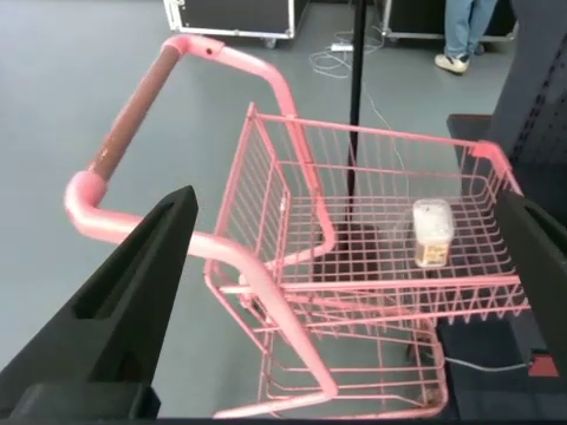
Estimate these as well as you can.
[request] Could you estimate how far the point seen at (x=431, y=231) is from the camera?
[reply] 0.605 m.
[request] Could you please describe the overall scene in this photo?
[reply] A pink wire shopping cart stands on a smooth grey floor, with a small white-topped container in its upper basket. Behind it are a black vertical pole, some loose cables, dark cases with metallic edges, and the lower legs of a person. Dark gripper fingers show at the left and right edges of the view.
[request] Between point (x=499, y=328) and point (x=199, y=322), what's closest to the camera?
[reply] Point (x=499, y=328).
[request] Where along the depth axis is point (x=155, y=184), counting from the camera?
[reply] 1.754 m.
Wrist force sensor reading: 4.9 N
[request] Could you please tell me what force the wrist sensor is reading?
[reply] The wrist force sensor is reading 4.9 N.
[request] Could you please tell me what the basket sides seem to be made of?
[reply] Pink-coated metal wire
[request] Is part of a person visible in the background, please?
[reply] Yes, their lower legs.
